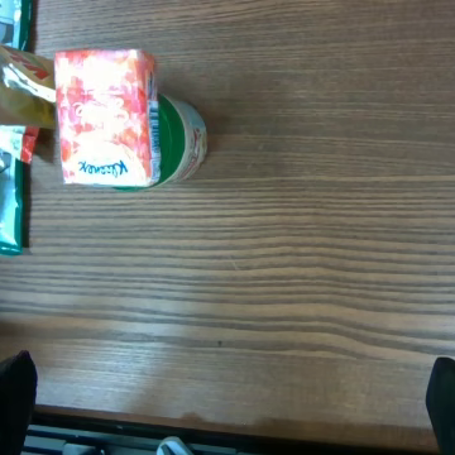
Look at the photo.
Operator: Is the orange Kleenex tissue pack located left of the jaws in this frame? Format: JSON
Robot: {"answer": true}
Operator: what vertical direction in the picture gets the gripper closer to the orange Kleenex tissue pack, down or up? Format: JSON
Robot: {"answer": "up"}
